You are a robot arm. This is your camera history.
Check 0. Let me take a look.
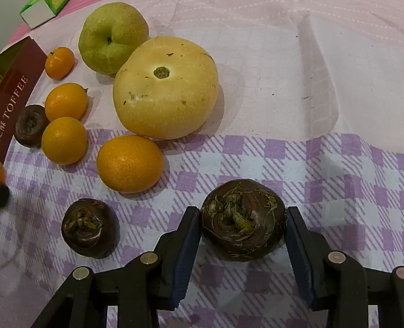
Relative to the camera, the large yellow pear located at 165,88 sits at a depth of 12 cm.
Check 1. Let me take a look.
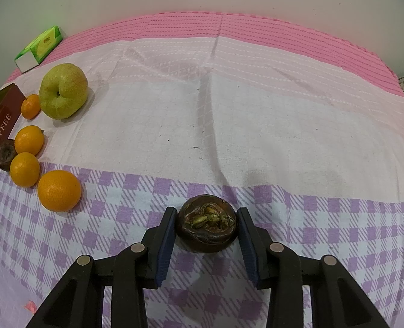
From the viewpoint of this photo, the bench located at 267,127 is 16 cm away.
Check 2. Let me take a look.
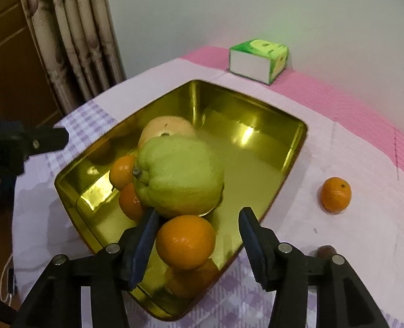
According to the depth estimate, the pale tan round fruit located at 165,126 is 19 cm from the camera.
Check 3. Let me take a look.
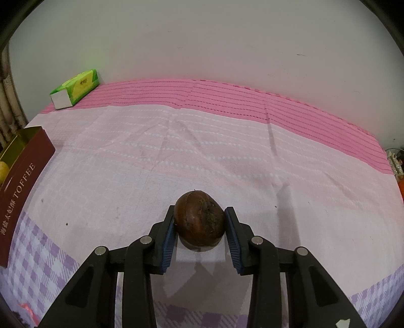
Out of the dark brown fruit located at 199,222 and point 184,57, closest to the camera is the dark brown fruit located at 199,222.
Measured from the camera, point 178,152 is 17 cm away.
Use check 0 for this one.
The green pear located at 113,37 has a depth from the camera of 16 cm.
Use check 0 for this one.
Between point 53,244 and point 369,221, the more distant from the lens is point 53,244.
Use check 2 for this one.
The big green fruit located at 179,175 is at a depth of 12 cm.
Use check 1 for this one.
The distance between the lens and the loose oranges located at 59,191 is 11 cm.
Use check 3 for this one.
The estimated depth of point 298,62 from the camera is 23 cm.
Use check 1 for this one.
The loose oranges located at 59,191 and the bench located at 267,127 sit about 18 cm from each other.
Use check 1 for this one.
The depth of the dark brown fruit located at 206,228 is 10 cm.
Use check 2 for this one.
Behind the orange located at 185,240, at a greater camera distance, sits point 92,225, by 7 cm.
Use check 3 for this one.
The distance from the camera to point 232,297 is 8 cm.
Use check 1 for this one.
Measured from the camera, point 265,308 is 9 cm away.
